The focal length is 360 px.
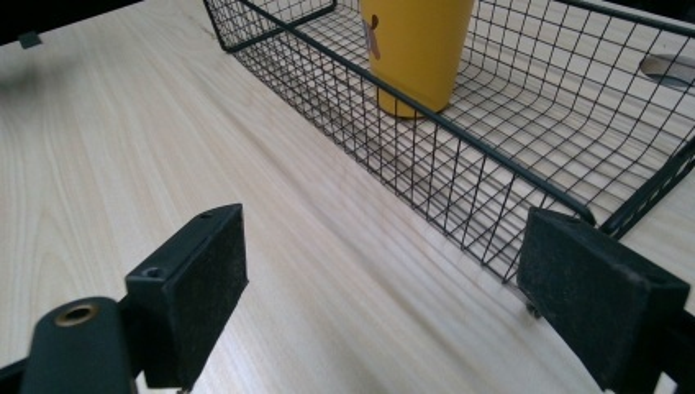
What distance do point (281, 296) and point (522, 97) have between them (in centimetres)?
23.2

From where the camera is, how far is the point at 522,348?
16.1 cm

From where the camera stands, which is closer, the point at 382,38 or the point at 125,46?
the point at 382,38

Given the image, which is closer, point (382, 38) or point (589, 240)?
point (589, 240)

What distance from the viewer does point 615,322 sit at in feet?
0.21

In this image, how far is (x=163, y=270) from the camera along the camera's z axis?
0.06 metres

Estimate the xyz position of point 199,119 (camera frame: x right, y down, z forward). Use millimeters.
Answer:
(-126, -66, 303)

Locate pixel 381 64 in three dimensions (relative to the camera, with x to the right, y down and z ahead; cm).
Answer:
(2.3, -9.0, 24.3)

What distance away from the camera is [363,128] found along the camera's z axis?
10.61 inches

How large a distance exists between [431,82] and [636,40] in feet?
0.70

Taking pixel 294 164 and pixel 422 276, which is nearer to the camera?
pixel 422 276

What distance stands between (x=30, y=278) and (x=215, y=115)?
0.17m

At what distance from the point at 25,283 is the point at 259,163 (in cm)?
15.7

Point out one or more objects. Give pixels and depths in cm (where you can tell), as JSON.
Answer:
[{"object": "yellow metal cup", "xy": [418, 50], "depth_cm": 22.4}, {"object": "black wire basket", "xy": [510, 174]}, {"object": "small dark round disc", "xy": [667, 69]}]

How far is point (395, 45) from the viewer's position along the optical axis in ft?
0.74

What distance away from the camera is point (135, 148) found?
0.28 m

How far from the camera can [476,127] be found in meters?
0.26

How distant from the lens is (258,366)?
0.17 meters
